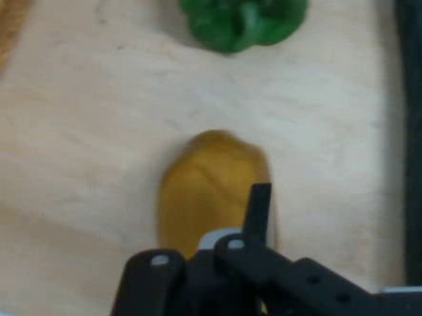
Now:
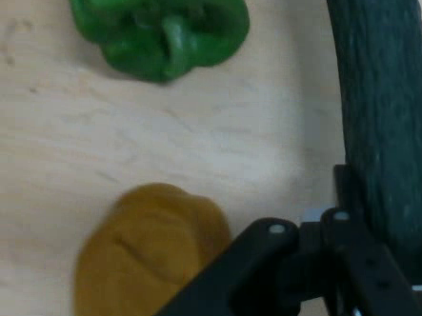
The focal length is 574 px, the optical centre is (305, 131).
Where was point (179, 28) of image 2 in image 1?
[253, 12]
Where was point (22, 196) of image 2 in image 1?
[106, 131]
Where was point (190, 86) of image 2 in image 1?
[248, 59]
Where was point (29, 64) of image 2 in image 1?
[119, 26]
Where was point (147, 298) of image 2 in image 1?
[220, 210]
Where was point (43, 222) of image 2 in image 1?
[122, 153]
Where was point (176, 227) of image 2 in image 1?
[244, 163]
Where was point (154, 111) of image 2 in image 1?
[218, 77]
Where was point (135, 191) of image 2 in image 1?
[210, 134]
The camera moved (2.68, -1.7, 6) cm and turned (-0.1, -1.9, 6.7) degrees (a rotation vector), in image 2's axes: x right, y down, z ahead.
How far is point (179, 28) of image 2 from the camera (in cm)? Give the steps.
Same point in image 1: (253, 12)
Lens distortion: small
Corrected for the turn = (253, 12) rotated by (0.1, 1.9, -6.7) degrees = (259, 17)
Parallax in x = 259 − 179 = 80 px
Pixels from centre = 259 − 305 = -46 px
Depth = (focal length × move right − pixels from centre × move ahead) ÷ parallax = (574 × 2.68 − (-46) × 6) ÷ 80 = (1538.32 − (-276)) ÷ 80 = 1814.32 ÷ 80 = 22.7 cm
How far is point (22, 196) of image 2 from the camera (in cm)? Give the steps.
Same point in image 1: (106, 131)
Lens distortion: small
Corrected for the turn = (106, 131) rotated by (0.1, 1.9, -6.7) degrees = (128, 152)
Parallax in x = 128 − 22 = 106 px
Pixels from centre = 128 − 305 = -177 px
Depth = (focal length × move right − pixels from centre × move ahead) ÷ parallax = (574 × 2.68 − (-177) × 6) ÷ 106 = (1538.32 − (-1062)) ÷ 106 = 2600.32 ÷ 106 = 24.5 cm
